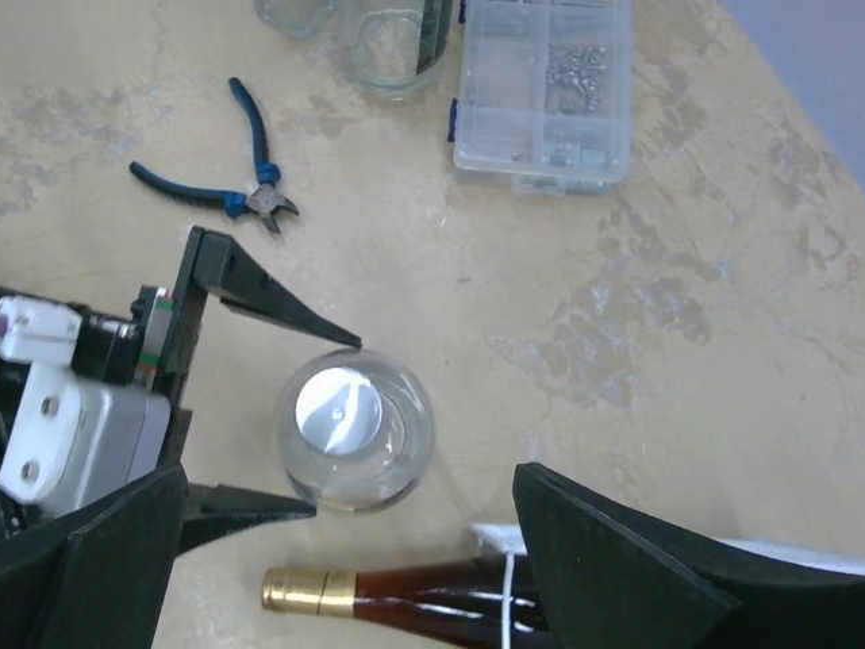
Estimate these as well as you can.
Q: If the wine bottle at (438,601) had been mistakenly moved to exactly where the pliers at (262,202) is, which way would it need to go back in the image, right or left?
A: right
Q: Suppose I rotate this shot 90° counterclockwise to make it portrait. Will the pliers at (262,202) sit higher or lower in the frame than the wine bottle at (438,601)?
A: lower
